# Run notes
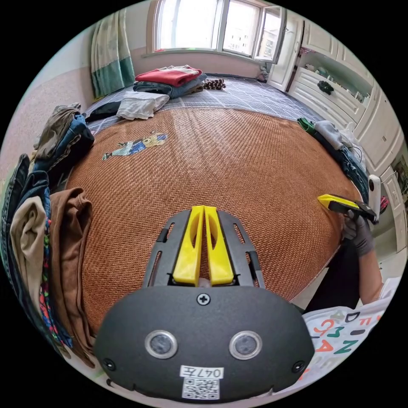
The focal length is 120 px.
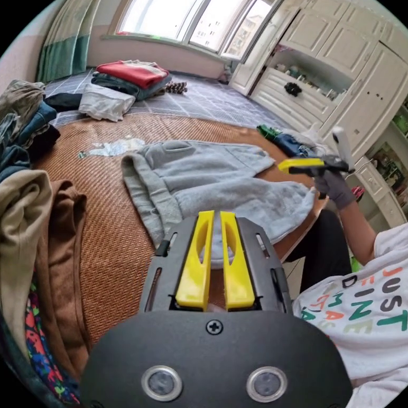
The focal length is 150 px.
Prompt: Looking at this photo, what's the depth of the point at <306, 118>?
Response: 1476 millimeters

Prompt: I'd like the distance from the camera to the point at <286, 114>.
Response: 1666 millimeters

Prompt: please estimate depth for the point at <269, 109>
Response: 1844 millimeters

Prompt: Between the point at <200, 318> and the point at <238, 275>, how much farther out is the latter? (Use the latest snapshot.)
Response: 24 millimeters

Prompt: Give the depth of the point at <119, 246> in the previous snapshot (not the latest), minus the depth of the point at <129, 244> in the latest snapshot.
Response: -69 millimeters

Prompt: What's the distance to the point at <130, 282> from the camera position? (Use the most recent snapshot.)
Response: 212 millimeters

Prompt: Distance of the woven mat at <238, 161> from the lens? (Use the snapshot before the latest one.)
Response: 314 millimeters

